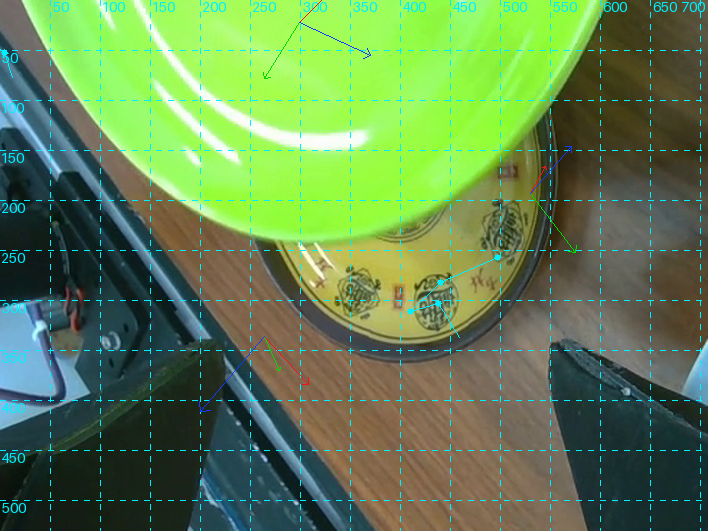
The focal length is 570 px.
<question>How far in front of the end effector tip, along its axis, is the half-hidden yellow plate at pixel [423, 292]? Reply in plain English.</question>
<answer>Something like 6.5 centimetres.</answer>
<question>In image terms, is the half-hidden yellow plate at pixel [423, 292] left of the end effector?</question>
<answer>no</answer>
